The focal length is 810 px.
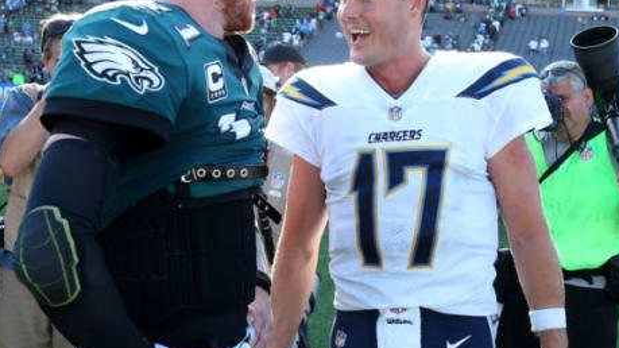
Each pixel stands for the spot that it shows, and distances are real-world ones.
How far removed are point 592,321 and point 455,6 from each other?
43.2 m

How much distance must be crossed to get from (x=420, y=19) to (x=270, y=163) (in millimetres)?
1883

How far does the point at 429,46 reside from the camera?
38.8 metres

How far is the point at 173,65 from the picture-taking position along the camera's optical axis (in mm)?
1604

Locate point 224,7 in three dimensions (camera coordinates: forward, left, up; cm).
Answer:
(184, 19, 38)

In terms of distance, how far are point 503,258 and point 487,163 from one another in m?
1.53

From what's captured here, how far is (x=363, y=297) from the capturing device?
2.29m

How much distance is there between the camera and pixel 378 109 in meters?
2.32

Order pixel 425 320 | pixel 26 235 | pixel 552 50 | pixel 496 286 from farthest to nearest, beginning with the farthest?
pixel 552 50
pixel 496 286
pixel 425 320
pixel 26 235

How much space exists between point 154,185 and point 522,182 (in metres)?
1.11

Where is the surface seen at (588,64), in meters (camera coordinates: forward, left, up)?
(3.46, -1.19, 0.47)

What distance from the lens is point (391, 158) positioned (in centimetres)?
228

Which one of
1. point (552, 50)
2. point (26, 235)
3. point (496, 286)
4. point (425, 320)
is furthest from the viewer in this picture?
point (552, 50)

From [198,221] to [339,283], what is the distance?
2.53ft

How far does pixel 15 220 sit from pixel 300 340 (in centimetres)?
148

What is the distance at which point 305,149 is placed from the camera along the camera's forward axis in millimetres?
2407

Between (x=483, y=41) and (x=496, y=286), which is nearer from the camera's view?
(x=496, y=286)

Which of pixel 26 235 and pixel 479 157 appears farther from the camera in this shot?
pixel 479 157

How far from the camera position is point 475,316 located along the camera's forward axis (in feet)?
7.36

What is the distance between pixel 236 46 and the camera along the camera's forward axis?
200 centimetres

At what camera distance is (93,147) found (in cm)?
147

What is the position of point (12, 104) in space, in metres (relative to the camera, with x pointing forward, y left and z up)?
(3.36, 1.23, 0.29)

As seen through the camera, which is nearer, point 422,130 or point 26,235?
point 26,235
